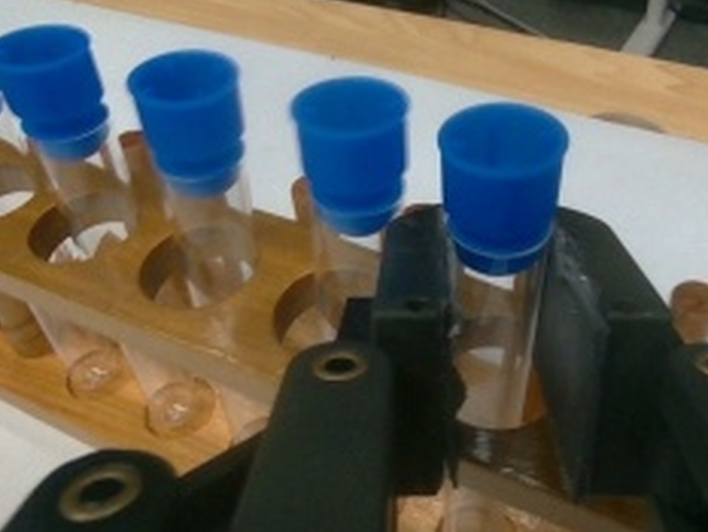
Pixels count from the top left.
**Question:** How far away from the viewer does point column 132, row 390 sit?
A) 0.309 meters
B) 0.200 meters
**Answer:** B

**Question:** What distance is point column 645, row 126 from the camera at?
A) 0.158 meters
B) 0.081 meters
C) 0.310 meters
**Answer:** C

**Question:** What is the depth value of point column 293, row 244?
A) 0.130 meters
B) 0.275 meters
**Answer:** A

